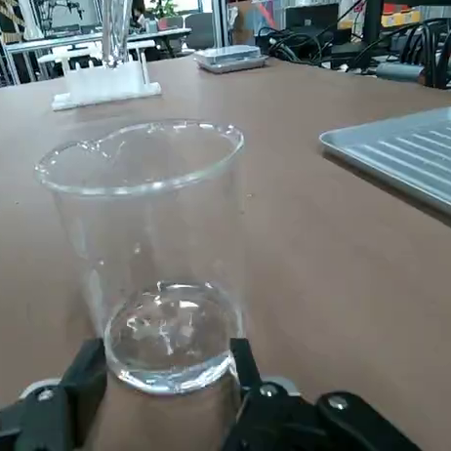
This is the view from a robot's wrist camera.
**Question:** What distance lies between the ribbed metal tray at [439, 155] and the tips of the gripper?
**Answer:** 31.3 cm.

